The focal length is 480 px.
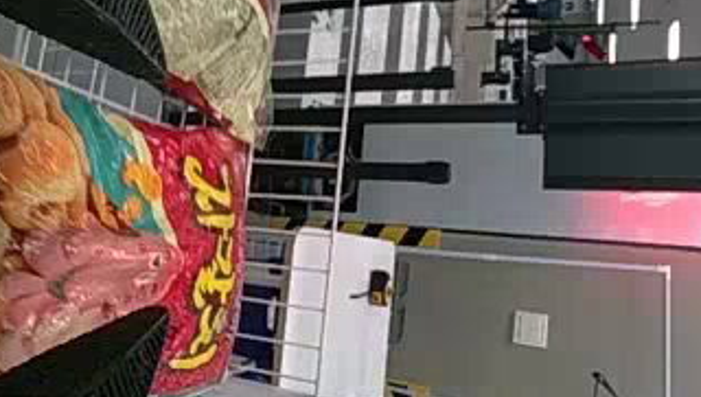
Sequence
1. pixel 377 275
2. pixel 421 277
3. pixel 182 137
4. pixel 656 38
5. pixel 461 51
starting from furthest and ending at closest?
pixel 461 51, pixel 656 38, pixel 421 277, pixel 377 275, pixel 182 137

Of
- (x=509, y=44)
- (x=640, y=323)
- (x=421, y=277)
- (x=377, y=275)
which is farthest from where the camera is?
(x=509, y=44)

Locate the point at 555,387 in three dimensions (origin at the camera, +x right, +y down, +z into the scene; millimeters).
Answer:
(744, 685, 1725)

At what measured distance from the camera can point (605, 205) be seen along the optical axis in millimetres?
1757

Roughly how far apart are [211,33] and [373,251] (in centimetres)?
86.3

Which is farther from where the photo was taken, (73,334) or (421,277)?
(421,277)

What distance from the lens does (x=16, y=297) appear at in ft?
0.56

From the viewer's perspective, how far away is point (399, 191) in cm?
203.5

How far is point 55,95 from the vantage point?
20.1 centimetres

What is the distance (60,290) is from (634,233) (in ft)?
6.30

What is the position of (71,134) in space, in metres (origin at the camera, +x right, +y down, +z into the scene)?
(-0.119, -0.027, 0.201)

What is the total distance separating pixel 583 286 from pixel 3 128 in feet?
6.22

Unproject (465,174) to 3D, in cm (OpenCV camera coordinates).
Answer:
(47.0, -9.9, 194.3)

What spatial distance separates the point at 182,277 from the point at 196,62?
4.86 inches

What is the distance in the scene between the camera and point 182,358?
0.851ft

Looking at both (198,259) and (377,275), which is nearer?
(198,259)

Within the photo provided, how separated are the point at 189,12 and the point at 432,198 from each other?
1.79 meters

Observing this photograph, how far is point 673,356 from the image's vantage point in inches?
64.47

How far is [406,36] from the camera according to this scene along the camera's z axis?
4112 millimetres

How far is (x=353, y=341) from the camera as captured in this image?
3.355ft

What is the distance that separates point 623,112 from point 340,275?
2.579 ft

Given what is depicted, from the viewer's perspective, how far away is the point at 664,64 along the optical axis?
3.749 feet

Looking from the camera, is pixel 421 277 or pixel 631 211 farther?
pixel 421 277
